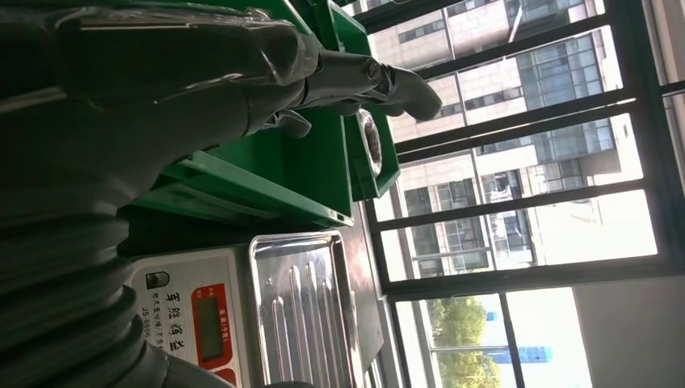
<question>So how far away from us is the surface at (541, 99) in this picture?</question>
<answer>1.99 metres</answer>
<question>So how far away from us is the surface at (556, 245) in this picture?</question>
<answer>1.98 metres</answer>
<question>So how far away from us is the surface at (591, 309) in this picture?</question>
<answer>1.90 metres</answer>
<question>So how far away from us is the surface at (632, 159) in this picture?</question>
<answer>1.77 metres</answer>
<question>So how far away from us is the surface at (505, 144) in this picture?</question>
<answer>2.10 metres</answer>
